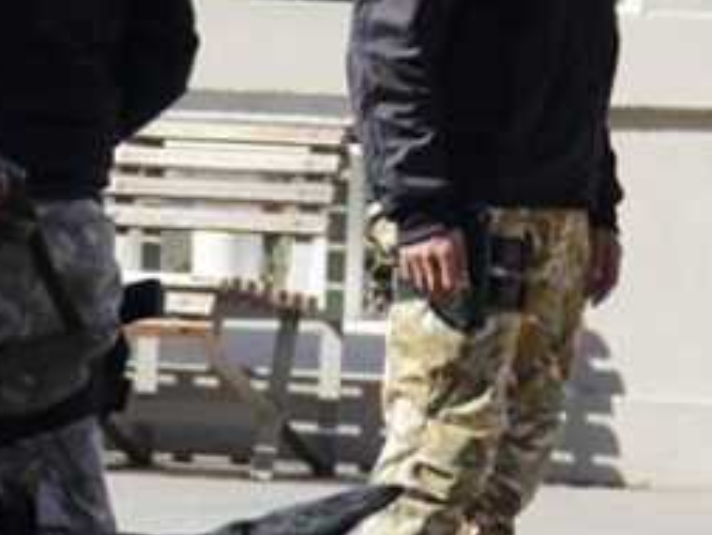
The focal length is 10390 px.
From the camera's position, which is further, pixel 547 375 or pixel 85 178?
pixel 547 375

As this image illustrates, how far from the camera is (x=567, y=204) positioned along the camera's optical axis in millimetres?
16125

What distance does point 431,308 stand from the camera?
1585 cm

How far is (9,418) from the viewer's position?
44.7 feet

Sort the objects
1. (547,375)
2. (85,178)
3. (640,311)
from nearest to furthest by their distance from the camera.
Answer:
(85,178)
(547,375)
(640,311)

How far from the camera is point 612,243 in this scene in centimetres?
1650

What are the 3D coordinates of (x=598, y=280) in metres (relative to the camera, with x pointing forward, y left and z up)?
(16.46, -0.38, -0.02)

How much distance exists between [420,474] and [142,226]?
10.1 m

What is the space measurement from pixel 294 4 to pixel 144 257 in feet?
2.67

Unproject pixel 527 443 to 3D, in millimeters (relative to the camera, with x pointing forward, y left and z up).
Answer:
(16270, -269, -275)

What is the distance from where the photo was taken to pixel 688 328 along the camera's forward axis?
1004 inches

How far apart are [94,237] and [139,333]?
11.7 meters

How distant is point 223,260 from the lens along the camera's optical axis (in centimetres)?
2653

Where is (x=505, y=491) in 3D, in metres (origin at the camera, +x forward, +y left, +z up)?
(16.18, -0.23, -0.35)

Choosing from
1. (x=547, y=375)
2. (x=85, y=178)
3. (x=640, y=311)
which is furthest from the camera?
(x=640, y=311)

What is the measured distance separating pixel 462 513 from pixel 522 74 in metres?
0.68

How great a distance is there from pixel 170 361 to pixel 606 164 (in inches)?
397

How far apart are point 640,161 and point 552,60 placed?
30.9 feet

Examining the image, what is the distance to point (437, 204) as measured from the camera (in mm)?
15742

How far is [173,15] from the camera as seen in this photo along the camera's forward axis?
14090mm

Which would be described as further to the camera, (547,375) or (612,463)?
(612,463)

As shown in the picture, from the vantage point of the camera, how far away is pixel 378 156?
15898 millimetres
